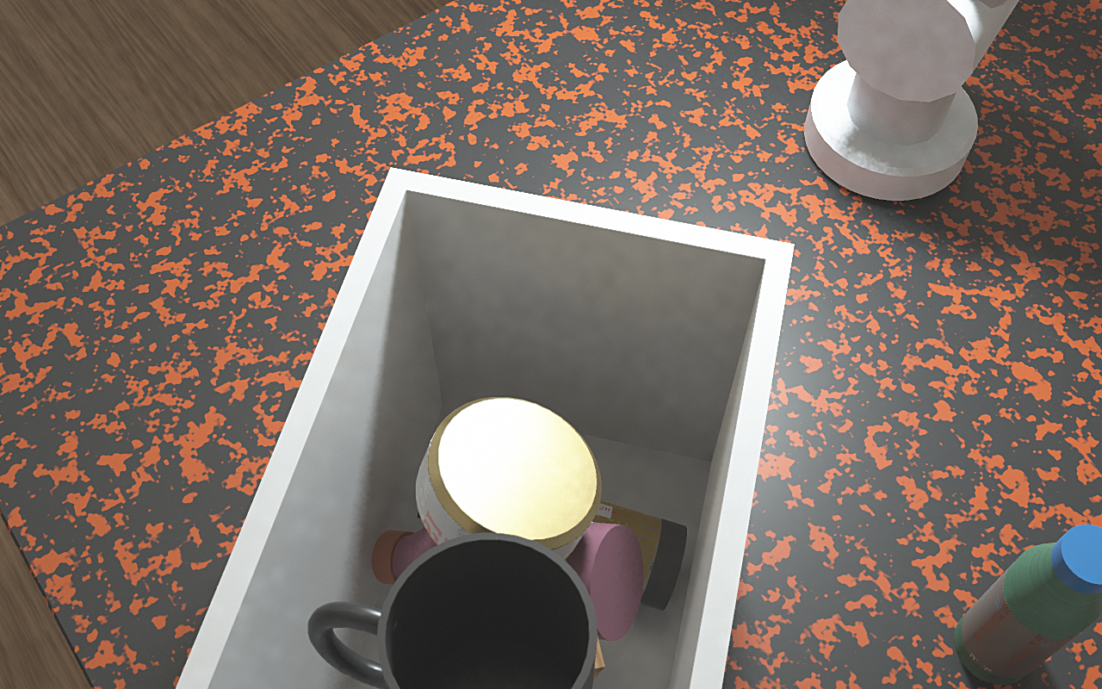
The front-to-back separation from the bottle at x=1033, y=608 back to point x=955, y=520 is 5 in.
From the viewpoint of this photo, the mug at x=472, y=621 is 20 in away.
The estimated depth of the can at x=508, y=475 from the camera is 21 in.
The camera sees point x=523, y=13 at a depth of 37 in.
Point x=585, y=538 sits 22 in from the camera.
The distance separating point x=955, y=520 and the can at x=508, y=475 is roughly 13 in.
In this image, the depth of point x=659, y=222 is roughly 22 in.
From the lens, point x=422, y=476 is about 21 in away.
